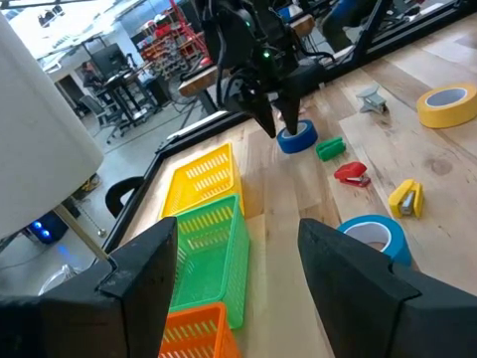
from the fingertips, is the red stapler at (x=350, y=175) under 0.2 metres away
nope

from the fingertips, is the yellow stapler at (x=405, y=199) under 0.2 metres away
nope

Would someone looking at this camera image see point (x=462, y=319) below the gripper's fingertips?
yep

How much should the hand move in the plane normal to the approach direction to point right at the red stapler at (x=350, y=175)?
0.145 metres right; 0.064 metres down

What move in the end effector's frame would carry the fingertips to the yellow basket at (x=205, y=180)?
0.029 metres left; 0.129 metres down; 0.421 metres forward

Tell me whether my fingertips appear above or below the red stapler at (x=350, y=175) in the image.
below

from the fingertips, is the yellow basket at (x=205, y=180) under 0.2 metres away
nope

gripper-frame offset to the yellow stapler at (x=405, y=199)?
0.170 metres right; 0.063 metres down; 0.183 metres forward

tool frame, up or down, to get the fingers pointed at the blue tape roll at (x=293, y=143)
down

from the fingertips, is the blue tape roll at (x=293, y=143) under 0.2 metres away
nope

